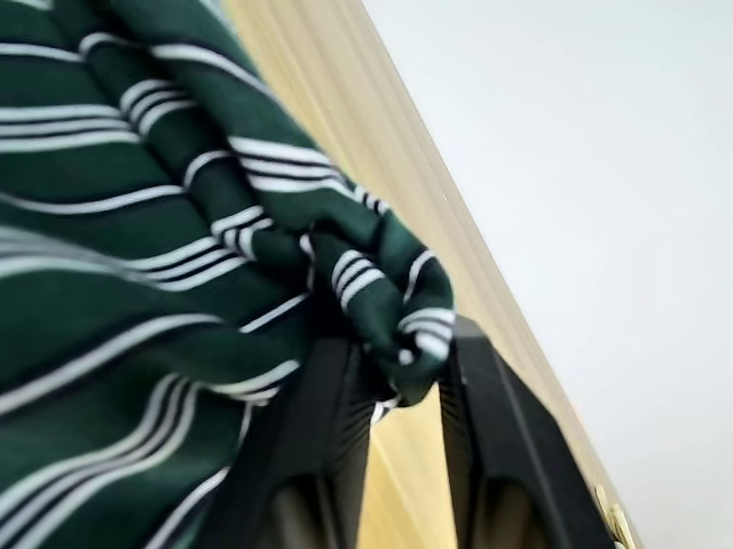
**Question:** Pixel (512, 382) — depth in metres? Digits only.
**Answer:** 0.066

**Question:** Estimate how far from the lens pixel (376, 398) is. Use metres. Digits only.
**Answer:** 0.075

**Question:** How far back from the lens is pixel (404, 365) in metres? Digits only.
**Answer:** 0.071

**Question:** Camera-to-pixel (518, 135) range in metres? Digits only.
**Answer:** 0.481

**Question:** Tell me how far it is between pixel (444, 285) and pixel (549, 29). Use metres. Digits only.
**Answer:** 0.530

